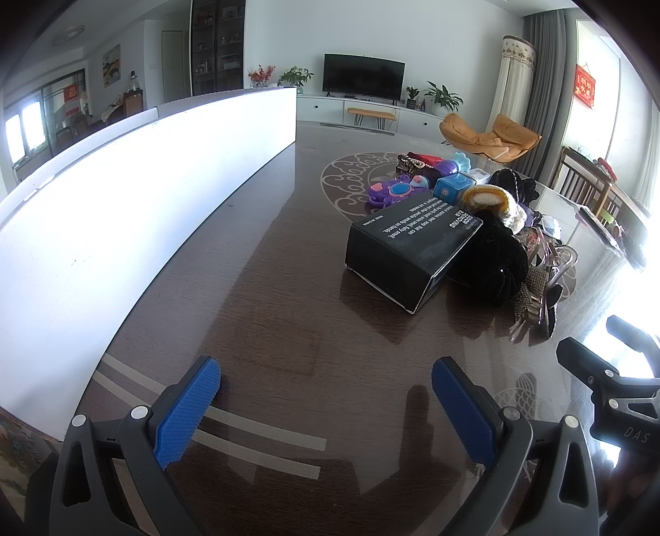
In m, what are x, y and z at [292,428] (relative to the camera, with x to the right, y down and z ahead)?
(-0.014, 0.066, 0.104)

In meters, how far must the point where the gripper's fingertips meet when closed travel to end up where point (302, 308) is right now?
0.033

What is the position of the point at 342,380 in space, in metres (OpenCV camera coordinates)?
(0.009, 0.048, 0.122)

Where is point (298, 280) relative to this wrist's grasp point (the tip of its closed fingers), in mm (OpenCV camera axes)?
(-17, -38, 38)

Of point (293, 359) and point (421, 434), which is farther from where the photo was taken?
point (293, 359)

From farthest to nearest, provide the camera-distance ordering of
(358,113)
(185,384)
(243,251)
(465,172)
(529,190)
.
(358,113)
(529,190)
(465,172)
(243,251)
(185,384)

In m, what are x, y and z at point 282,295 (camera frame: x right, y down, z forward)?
(-0.026, 0.006, 0.159)

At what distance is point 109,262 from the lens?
11.5 cm

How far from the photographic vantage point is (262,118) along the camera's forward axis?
259mm

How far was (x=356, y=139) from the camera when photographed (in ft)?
1.417

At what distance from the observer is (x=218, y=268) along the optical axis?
0.173 meters

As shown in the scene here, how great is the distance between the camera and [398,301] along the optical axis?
152 mm

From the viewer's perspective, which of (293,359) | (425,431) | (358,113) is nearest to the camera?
(425,431)

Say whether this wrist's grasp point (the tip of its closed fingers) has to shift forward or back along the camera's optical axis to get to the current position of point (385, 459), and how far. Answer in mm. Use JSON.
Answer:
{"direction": "back", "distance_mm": 37}

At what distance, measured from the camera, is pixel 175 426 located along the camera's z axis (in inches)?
2.57

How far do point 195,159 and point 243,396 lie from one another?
18.4 cm

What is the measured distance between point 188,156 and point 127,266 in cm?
9.9

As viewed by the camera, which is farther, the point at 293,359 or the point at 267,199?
the point at 267,199

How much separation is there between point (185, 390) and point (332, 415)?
0.221ft

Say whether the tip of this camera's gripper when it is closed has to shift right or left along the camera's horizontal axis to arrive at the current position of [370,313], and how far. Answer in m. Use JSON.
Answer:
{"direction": "right", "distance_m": 0.028}

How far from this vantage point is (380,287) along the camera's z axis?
0.159 meters

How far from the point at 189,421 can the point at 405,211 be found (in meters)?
0.179

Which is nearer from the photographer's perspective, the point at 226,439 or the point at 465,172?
the point at 226,439

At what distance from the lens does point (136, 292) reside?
14.5 centimetres

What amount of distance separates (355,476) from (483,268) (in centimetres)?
14.3

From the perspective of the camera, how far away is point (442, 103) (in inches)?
78.62

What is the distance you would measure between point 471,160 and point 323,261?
504 millimetres
